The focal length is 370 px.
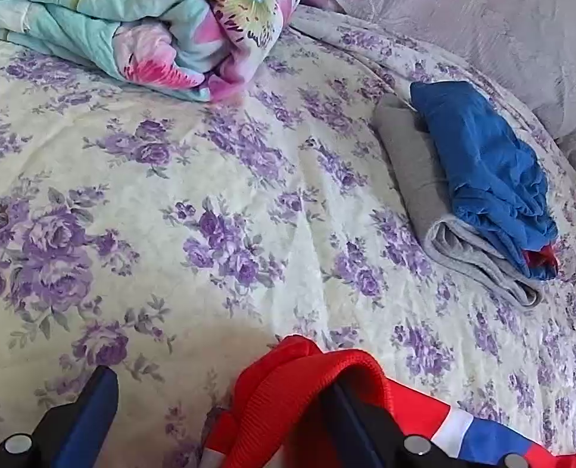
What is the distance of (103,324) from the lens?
122 mm

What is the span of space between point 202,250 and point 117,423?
8.8cm

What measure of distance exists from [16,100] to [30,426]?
0.188 meters

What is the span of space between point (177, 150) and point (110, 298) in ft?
0.336

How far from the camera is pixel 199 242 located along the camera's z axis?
17.2 centimetres

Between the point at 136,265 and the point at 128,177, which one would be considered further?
the point at 128,177

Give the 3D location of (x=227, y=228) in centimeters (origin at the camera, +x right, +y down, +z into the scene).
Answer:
(-3.1, -0.3, 18.9)

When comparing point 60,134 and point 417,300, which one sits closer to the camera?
point 60,134

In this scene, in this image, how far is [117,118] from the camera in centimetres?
19.6

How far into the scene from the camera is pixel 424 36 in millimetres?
544

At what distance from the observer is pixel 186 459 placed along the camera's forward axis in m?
0.113

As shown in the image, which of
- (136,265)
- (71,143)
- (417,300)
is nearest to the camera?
(136,265)

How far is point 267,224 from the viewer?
21.2cm

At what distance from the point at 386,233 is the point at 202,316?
184 millimetres

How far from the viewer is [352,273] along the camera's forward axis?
23.6 centimetres

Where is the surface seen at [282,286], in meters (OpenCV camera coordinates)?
(-0.003, 0.028, 0.192)

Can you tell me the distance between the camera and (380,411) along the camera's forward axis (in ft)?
0.289

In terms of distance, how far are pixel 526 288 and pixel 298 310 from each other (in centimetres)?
34.4

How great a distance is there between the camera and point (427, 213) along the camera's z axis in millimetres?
307

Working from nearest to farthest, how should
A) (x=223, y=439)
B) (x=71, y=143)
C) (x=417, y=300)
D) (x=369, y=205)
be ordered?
(x=223, y=439), (x=71, y=143), (x=417, y=300), (x=369, y=205)

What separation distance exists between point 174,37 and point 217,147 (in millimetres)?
85

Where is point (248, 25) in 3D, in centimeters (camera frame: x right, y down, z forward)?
(-1.9, -13.9, 21.4)
